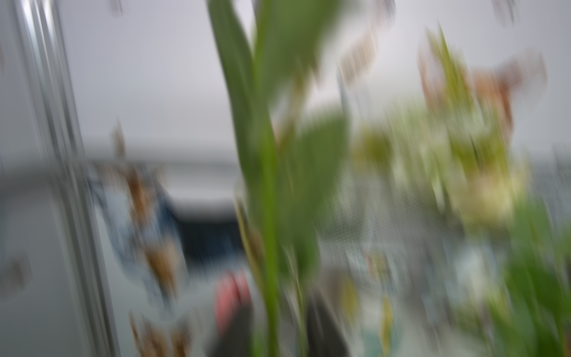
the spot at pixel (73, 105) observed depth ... 360 millimetres
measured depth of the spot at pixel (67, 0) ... 326 millimetres
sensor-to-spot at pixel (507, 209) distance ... 216 millimetres
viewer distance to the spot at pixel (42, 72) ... 324 millimetres
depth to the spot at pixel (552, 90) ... 388 millimetres
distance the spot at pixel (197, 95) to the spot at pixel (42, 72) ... 210 millimetres
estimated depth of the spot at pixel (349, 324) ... 305 millimetres
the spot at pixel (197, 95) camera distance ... 370 millimetres
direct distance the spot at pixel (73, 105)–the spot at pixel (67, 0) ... 139 millimetres
